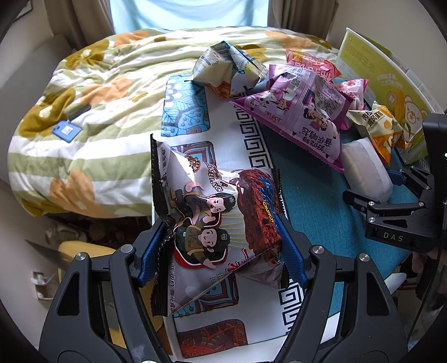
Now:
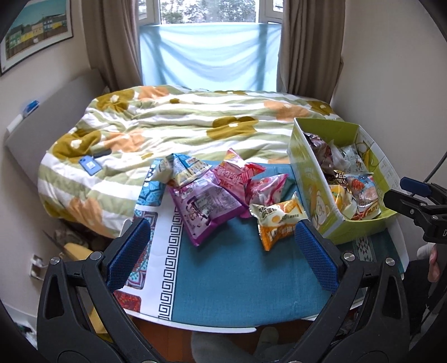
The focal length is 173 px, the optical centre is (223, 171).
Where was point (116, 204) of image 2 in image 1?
[110, 168]
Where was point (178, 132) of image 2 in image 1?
[175, 66]
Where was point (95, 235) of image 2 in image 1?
[91, 221]
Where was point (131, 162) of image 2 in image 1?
[120, 110]
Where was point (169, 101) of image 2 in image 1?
[154, 40]
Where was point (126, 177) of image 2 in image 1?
[116, 129]
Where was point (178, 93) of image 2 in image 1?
[161, 34]
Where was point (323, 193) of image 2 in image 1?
[416, 98]
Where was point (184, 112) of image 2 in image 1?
[176, 46]
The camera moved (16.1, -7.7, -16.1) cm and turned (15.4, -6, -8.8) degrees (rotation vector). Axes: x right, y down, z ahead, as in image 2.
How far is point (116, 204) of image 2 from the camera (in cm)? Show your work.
In image 1: (110, 168)
Lens distortion: too large to triangulate
Depth ≈ 61.1 cm
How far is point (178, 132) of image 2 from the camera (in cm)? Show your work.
In image 1: (175, 66)
Lens distortion: too large to triangulate
Depth ≈ 88.7 cm
